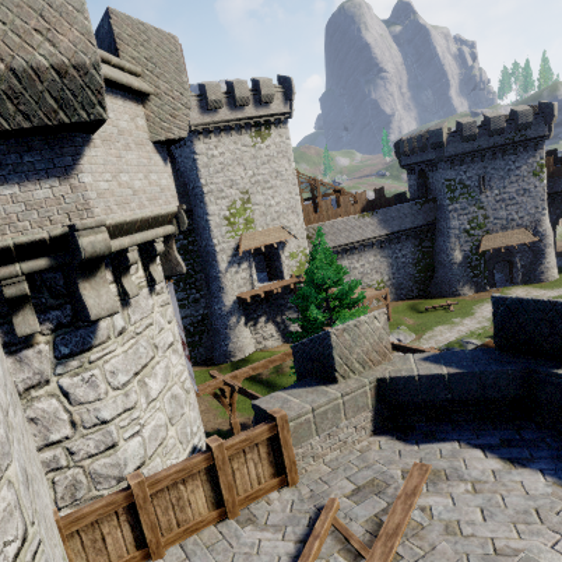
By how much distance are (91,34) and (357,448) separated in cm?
720

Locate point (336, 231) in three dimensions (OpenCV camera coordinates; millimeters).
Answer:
(5190, -4895, 46894)

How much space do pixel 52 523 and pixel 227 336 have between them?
3490cm

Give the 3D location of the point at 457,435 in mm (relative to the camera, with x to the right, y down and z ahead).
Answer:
(2836, 2557, 7667)

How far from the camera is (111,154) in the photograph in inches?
267

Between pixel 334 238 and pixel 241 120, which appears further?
pixel 334 238

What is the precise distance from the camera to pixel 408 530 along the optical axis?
5.75 meters

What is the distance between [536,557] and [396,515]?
2.20 m

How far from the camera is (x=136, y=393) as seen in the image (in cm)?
731

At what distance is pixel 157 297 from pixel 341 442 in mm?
4338

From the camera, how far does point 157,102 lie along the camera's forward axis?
8258 millimetres

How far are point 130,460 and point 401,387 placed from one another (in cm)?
475

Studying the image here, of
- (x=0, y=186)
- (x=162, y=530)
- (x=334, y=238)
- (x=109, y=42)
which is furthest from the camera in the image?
(x=334, y=238)

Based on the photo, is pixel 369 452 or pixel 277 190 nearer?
pixel 369 452

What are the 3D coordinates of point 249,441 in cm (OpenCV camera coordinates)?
(-49, 235, 641)

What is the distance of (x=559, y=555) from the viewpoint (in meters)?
3.97

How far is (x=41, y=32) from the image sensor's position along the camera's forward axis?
5.00 m

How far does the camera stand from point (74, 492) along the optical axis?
647cm

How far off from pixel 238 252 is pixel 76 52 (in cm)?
3403

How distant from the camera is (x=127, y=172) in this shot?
7.21 m

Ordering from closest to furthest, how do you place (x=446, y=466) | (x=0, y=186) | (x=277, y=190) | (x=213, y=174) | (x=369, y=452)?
(x=0, y=186)
(x=446, y=466)
(x=369, y=452)
(x=213, y=174)
(x=277, y=190)

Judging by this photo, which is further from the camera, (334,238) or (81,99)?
(334,238)

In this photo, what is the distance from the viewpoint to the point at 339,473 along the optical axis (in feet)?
23.0
